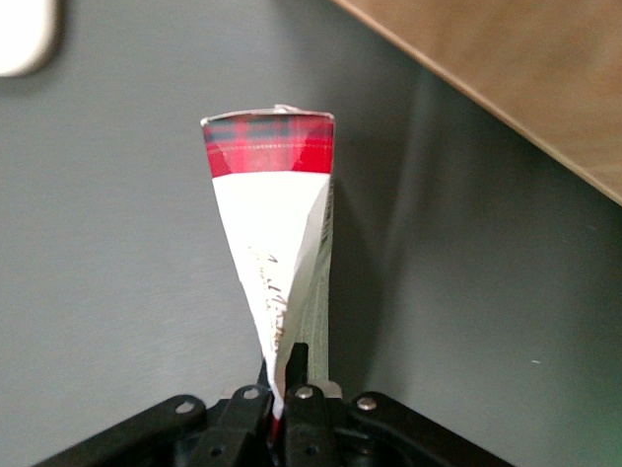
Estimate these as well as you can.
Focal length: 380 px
pixel (193, 84) depth ... 238 millimetres
pixel (92, 254) depth from viewpoint ... 245 millimetres
range to pixel (486, 336) ... 242 millimetres
Euclidean distance pixel (486, 336) to pixel (178, 338) ... 198 millimetres
sensor-to-pixel (178, 338) distance ... 247 millimetres
camera range to pixel (71, 36) ... 238 millimetres
pixel (33, 443) range from camera ... 251 millimetres
